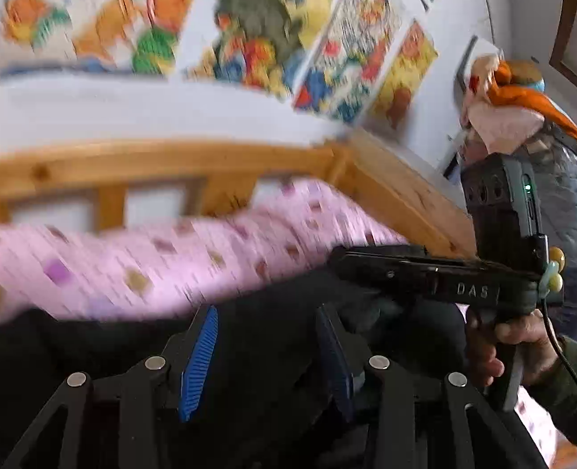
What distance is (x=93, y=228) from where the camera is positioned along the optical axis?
0.357m

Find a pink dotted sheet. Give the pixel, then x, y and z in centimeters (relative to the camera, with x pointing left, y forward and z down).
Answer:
(92, 269), at (12.5, 14.3, 2.2)

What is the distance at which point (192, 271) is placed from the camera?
200mm

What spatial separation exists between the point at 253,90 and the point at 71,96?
304mm

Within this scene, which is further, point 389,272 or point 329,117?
point 329,117

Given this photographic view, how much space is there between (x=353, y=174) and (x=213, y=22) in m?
0.464

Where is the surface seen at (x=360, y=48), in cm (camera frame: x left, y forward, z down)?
(-16.9, 50.1, -41.7)

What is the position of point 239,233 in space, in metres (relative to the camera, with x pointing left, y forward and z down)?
(0.046, 0.258, -0.001)

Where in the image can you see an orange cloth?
(538,100)

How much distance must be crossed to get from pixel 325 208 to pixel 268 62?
10.89 inches

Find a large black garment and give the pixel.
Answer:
(92, 353)

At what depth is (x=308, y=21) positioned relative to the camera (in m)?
0.383

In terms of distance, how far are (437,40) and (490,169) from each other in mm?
843

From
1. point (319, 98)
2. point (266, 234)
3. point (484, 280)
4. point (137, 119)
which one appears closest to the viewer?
point (484, 280)

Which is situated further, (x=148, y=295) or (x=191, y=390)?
(x=148, y=295)

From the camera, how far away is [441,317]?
0.246m

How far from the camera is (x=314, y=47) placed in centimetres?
43.7

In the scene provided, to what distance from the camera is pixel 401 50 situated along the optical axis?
0.585 m

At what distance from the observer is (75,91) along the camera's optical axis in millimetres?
240

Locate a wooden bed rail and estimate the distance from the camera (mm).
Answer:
(137, 167), 325 mm

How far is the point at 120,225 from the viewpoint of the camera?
37.5cm
